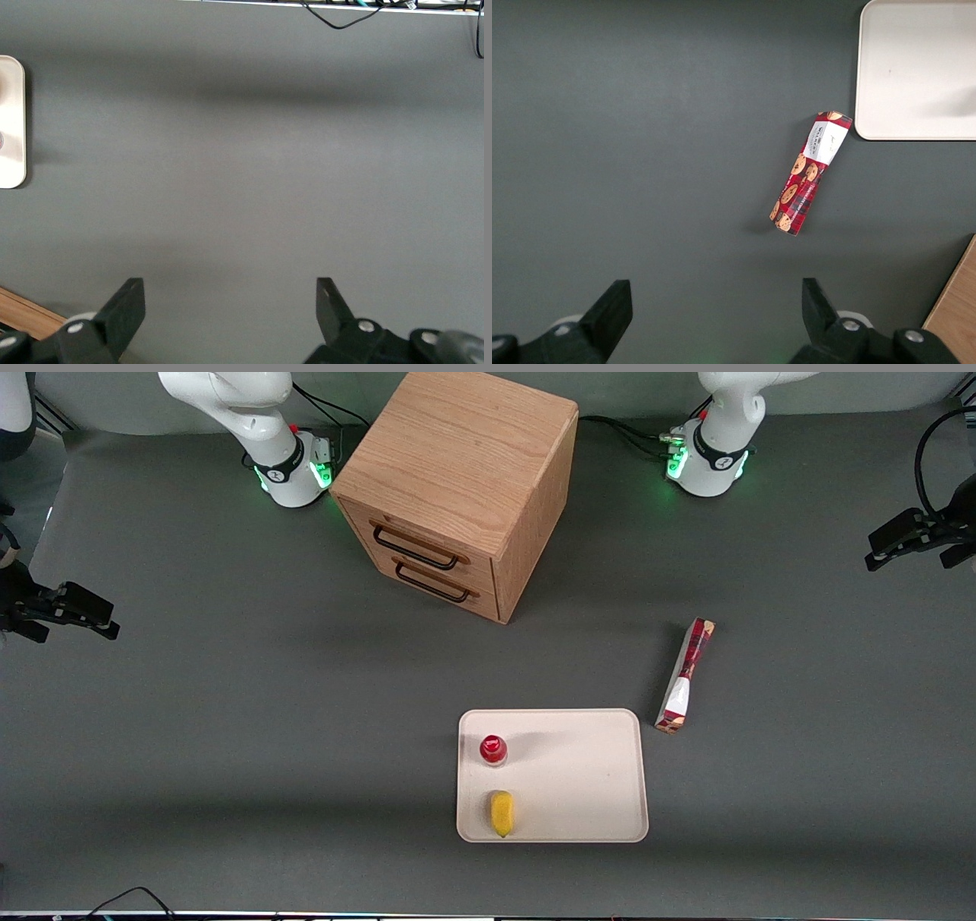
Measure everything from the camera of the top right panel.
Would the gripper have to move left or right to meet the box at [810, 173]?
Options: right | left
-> right
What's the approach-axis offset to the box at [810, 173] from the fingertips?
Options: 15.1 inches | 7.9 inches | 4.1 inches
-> 15.1 inches
